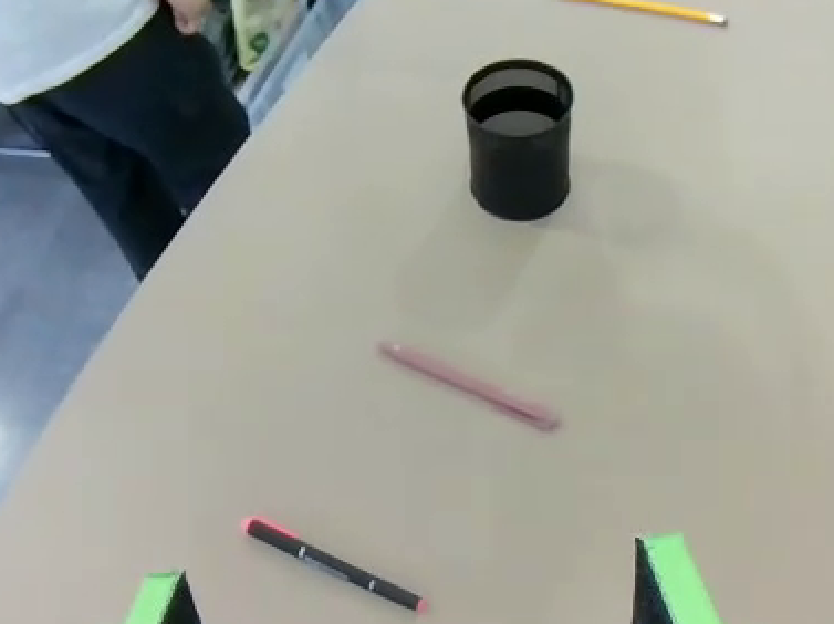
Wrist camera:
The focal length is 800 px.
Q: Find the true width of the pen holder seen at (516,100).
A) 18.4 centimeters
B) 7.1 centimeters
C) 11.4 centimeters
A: B) 7.1 centimeters
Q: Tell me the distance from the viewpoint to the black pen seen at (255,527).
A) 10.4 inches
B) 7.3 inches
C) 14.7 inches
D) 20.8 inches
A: D) 20.8 inches
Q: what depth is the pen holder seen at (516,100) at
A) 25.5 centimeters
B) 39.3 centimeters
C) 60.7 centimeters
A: C) 60.7 centimeters
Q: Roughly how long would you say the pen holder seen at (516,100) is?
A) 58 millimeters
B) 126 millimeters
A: B) 126 millimeters
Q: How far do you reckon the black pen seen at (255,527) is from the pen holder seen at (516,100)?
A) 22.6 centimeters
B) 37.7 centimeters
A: B) 37.7 centimeters
